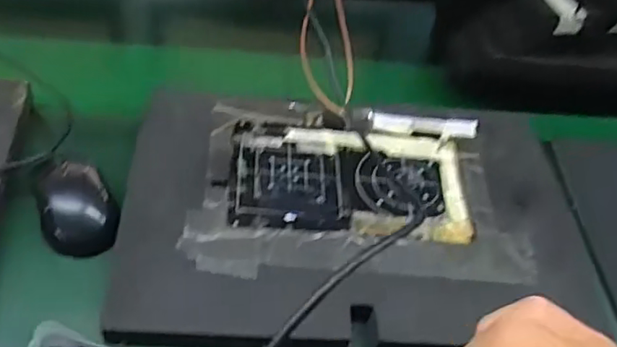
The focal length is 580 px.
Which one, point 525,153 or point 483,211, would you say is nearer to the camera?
point 483,211

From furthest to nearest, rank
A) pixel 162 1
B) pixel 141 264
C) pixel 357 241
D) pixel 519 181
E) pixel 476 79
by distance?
pixel 162 1 > pixel 476 79 > pixel 519 181 > pixel 357 241 > pixel 141 264

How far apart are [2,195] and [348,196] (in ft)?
0.973

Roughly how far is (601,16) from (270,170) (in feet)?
1.234

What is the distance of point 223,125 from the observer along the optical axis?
0.548 meters

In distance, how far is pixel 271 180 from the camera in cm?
51.3

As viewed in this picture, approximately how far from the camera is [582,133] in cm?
62.7

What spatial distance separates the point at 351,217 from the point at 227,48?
47.2cm

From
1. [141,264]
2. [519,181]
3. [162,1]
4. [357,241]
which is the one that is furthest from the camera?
[162,1]

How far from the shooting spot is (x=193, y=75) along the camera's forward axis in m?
0.899

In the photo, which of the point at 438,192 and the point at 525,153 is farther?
the point at 525,153

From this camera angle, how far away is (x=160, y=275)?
43.0 centimetres

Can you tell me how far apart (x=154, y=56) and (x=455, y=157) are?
0.527 meters

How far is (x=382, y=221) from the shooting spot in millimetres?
501

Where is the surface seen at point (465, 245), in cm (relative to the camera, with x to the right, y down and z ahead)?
(13.1, 6.1, 49.5)

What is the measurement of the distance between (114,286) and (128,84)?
0.549m

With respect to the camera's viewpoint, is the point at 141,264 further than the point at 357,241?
No

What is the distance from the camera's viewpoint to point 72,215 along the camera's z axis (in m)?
0.469

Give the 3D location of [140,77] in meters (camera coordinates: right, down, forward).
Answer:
(-0.264, -0.150, 0.896)

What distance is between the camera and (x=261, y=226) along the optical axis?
479mm

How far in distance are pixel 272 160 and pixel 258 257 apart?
107 mm

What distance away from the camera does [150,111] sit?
0.554m

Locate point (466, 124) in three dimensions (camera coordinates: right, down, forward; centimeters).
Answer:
(15.6, -4.8, 59.0)
